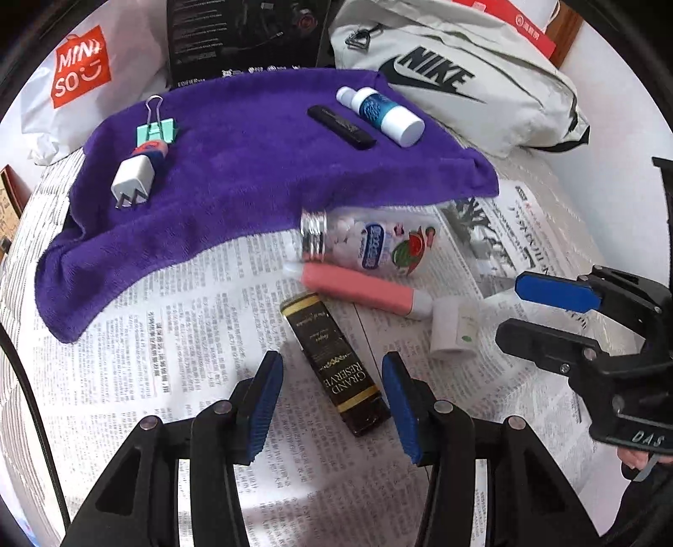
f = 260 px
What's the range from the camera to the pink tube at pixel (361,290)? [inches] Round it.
6
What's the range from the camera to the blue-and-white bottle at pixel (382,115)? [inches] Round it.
8
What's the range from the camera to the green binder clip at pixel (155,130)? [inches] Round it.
6
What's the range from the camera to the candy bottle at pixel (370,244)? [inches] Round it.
5
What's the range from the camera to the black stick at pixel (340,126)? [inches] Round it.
8
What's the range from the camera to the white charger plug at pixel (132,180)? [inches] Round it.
5
